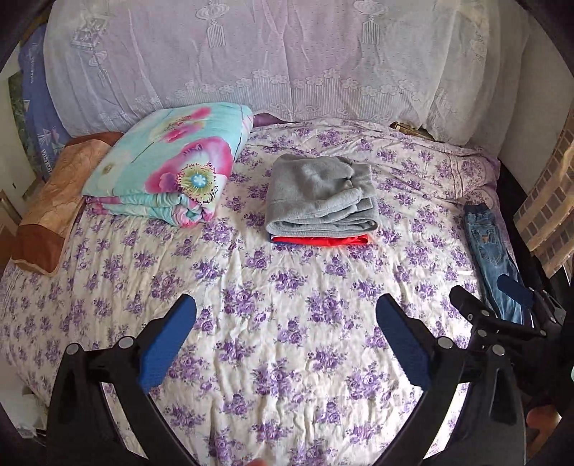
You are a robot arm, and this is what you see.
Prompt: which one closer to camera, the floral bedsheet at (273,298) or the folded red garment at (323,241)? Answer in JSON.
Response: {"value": "floral bedsheet"}

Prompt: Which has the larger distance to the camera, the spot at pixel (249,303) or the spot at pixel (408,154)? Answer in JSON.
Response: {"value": "spot at pixel (408,154)"}

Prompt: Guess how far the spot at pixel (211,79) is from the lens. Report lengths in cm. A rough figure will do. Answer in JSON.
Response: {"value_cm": 54}

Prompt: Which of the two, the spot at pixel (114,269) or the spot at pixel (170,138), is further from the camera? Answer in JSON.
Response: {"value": "spot at pixel (170,138)"}

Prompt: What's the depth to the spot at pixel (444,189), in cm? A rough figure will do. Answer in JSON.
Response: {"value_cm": 58}

